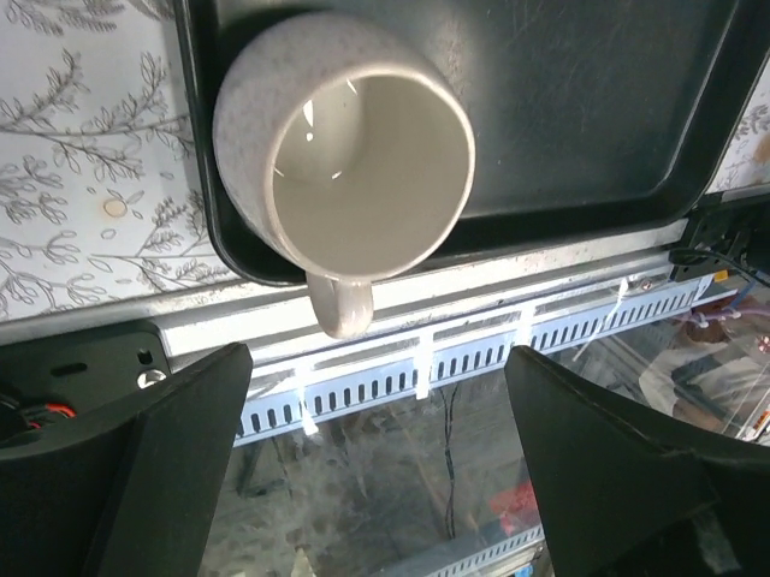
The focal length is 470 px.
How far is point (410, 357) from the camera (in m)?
0.345
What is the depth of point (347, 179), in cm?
23.2
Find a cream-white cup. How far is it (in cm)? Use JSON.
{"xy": [345, 147], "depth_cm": 22.8}
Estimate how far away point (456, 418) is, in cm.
40.9
